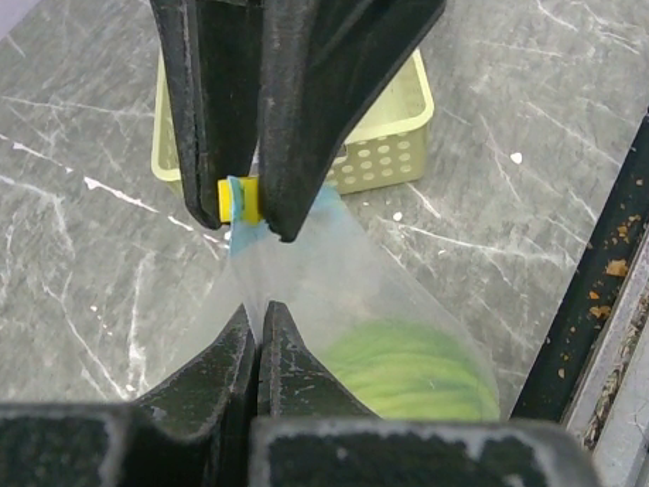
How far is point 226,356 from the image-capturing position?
0.104 meters

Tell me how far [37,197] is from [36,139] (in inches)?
3.20

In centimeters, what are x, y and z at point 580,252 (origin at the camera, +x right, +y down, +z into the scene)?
(18.3, 0.7, 40.6)

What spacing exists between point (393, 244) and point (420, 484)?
0.400m

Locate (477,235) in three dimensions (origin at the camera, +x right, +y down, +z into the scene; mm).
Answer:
(115, -6, 426)

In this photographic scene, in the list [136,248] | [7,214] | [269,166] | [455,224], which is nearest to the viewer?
[269,166]

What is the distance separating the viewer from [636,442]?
13.47 inches

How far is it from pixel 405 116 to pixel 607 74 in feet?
0.560

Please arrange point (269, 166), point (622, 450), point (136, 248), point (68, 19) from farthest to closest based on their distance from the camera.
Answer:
point (68, 19) > point (136, 248) > point (622, 450) > point (269, 166)

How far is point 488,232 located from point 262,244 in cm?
33.3

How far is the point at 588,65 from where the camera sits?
485mm

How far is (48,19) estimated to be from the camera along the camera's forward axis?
0.673 meters

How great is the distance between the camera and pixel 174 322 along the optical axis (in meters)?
0.436

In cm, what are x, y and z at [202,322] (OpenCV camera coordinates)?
(-9.6, 6.2, 43.0)

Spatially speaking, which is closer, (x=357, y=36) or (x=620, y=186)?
(x=357, y=36)

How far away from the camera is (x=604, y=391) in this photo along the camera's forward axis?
36.1 cm

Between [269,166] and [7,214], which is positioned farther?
[7,214]

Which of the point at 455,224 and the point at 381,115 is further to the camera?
the point at 381,115

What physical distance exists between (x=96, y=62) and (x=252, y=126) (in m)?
0.569

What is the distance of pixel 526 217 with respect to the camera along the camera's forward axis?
0.426 metres

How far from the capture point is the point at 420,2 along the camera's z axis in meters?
0.142

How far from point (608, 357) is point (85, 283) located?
40.7 centimetres

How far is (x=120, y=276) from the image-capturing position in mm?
466
